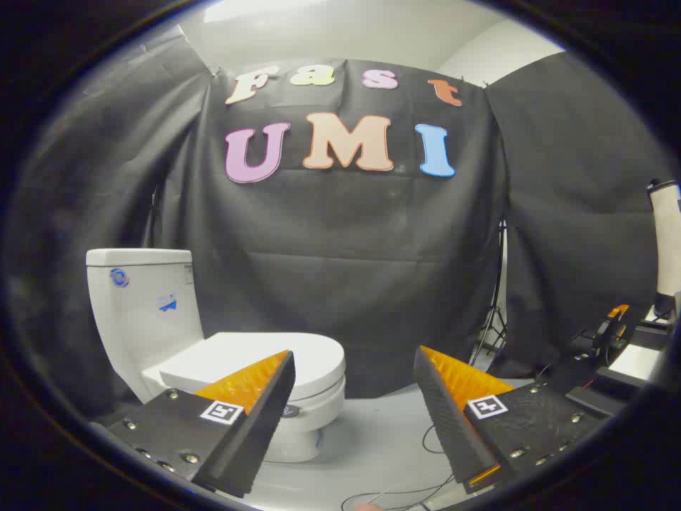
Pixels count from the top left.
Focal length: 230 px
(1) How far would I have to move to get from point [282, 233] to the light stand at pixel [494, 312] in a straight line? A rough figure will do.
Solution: It's about 109 centimetres.
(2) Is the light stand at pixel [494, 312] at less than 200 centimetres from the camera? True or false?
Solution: true
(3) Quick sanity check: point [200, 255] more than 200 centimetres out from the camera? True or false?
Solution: false
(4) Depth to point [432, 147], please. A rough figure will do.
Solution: 86 centimetres or so.
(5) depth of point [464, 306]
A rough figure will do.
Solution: 90 centimetres.
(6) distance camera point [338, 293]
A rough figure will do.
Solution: Roughly 86 centimetres.
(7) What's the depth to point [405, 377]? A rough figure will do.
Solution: Approximately 91 centimetres.
